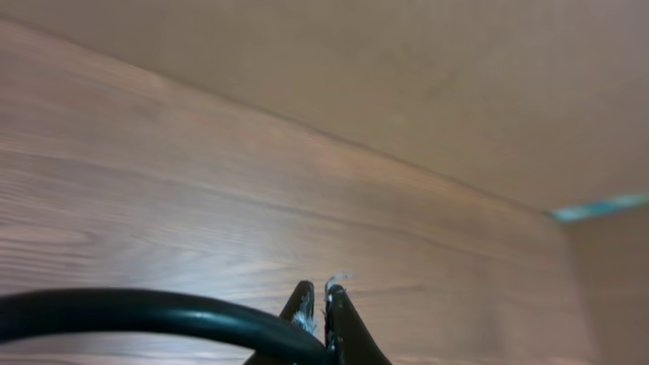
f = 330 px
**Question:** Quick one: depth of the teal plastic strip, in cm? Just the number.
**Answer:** 89.9

